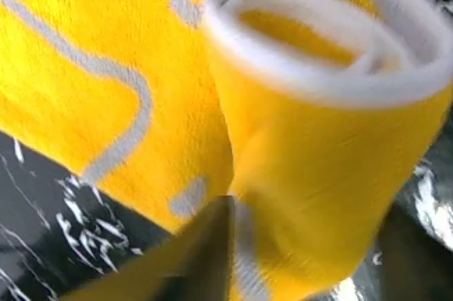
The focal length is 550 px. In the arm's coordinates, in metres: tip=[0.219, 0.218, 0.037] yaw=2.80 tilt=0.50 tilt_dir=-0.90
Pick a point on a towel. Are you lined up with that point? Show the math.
Towel: pixel (259, 64)
Where the gripper would land: (303, 211)
Offset right in the image ≈ -0.002 m
Offset up in the image ≈ 0.052 m
Image right, in the arm's axes = (cos(yaw), sin(yaw)) = (cos(2.80), sin(2.80)) = (-0.942, 0.335)
Image up, in the arm's axes = (-sin(yaw), cos(yaw)) = (-0.335, -0.942)
Move = offset right × image right + offset up × image up = -0.002 × (-0.942, 0.335) + 0.052 × (-0.335, -0.942) = (-0.016, -0.050) m
New position = tip + move = (0.219, 0.218) + (-0.016, -0.050) = (0.203, 0.168) m
Length of the move = √((-0.016)² + (-0.050)²) = 0.052 m
Lined up (within 0.02 m)? 0.052 ≥ 0.02, so no
